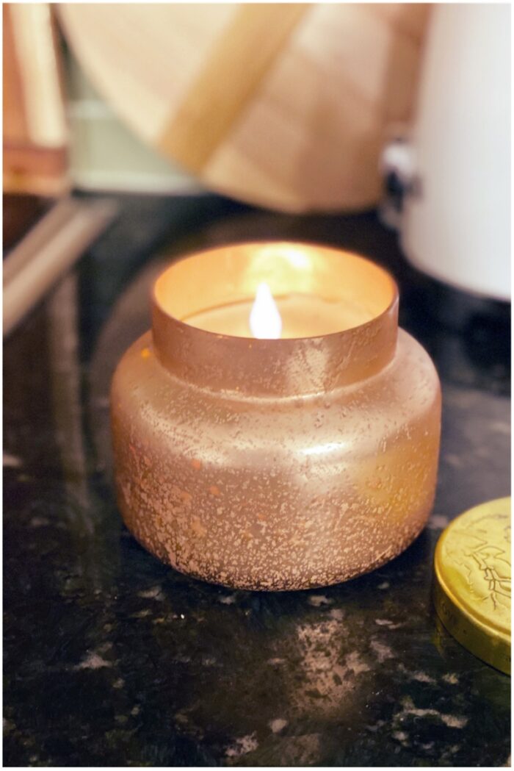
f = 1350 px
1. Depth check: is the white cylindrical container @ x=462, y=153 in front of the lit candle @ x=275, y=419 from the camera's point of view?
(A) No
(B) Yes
(A)
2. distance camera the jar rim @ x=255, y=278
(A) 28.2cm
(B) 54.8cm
(B)
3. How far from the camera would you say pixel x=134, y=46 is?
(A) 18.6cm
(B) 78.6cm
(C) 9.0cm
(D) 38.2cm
(B)
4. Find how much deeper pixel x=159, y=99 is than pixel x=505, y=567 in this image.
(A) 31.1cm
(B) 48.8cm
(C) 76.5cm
(A)
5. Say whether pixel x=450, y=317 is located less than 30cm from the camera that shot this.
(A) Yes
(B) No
(B)
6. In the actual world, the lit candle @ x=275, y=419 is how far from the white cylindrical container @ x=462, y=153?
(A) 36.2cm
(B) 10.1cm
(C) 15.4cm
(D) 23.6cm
(D)
